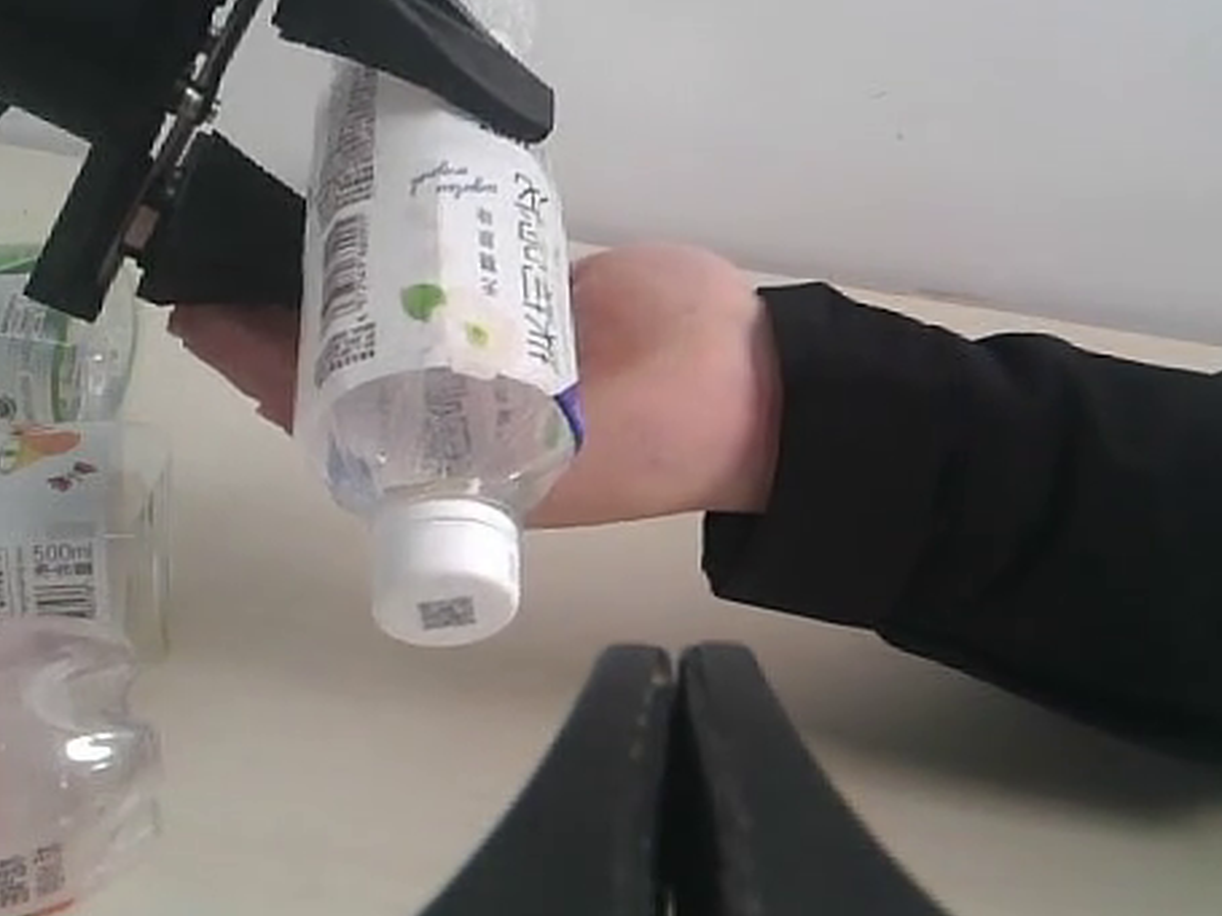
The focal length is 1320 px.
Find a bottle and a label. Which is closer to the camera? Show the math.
Bottle: at (436, 396), depth ≈ 24.9 cm
Label: at (436, 221), depth ≈ 27.5 cm
Depths: 24.9 < 27.5
Closer to the camera: bottle
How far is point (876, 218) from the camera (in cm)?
69.7
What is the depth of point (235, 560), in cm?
42.2
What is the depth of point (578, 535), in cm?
46.3
